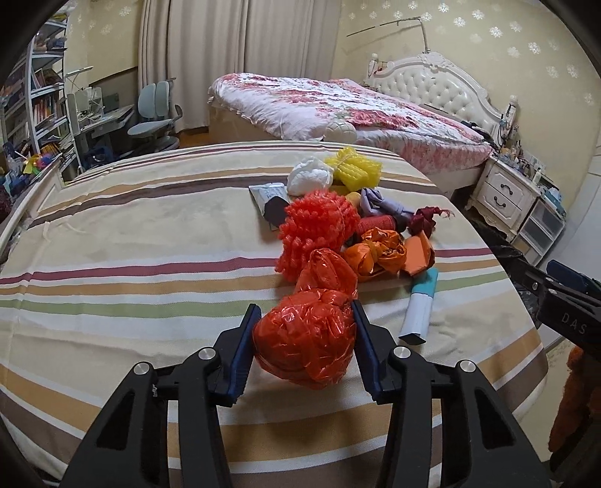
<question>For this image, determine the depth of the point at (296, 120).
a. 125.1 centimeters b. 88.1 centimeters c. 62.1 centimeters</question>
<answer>c. 62.1 centimeters</answer>
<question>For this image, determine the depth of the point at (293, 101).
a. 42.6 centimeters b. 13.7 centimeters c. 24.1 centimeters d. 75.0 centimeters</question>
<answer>d. 75.0 centimeters</answer>
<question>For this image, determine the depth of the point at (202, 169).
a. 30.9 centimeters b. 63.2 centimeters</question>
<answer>a. 30.9 centimeters</answer>
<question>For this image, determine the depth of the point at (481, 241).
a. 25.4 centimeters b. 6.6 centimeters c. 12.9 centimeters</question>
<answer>a. 25.4 centimeters</answer>
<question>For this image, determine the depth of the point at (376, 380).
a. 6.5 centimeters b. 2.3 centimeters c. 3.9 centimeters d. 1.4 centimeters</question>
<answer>a. 6.5 centimeters</answer>
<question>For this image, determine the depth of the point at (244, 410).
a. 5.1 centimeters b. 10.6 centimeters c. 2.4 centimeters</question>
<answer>b. 10.6 centimeters</answer>
